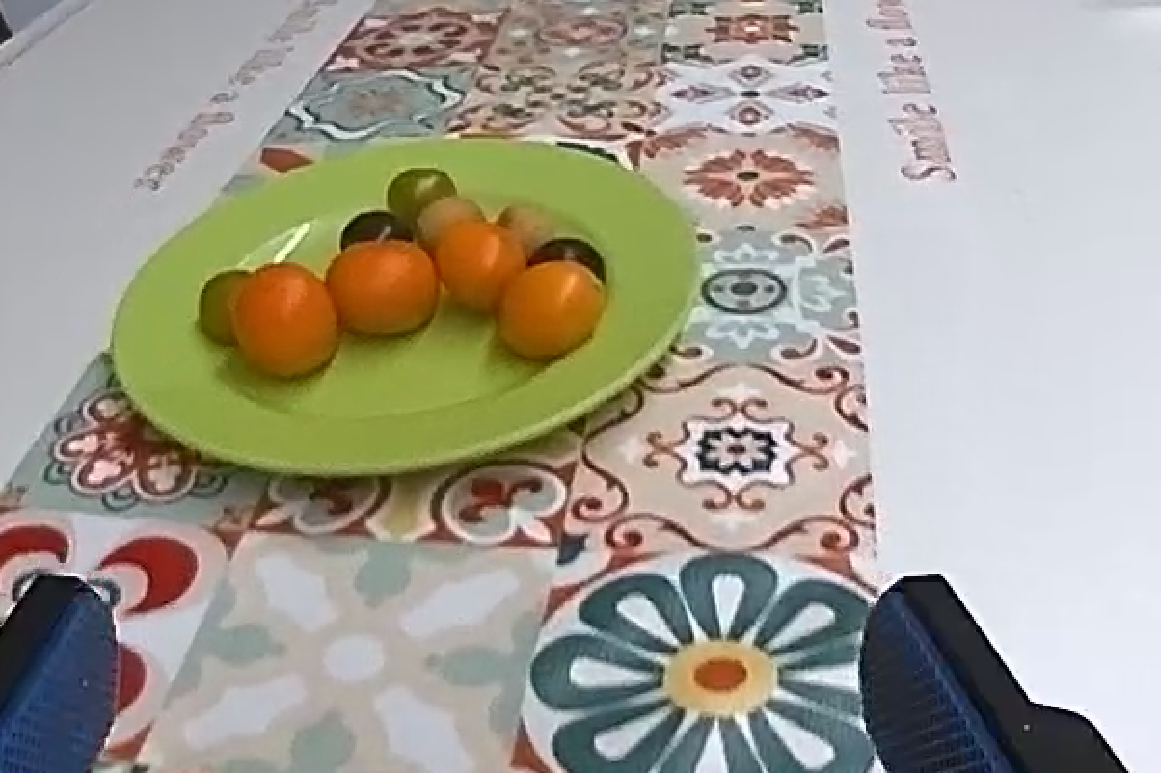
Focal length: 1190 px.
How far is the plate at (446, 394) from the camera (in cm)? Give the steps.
Actual span ≈ 21.8 cm
Edge pixels: (112, 349), (698, 262)
Span in pixels = sqrt((698 - 112)^2 + (349 - 262)^2) = 592 px
Distance from the camera = focal length * actual span / span in pixels = 1190 * 21.8 / 592 = 43.8 cm
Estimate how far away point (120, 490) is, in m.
0.387
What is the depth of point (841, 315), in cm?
42.5
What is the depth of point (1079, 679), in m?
0.272
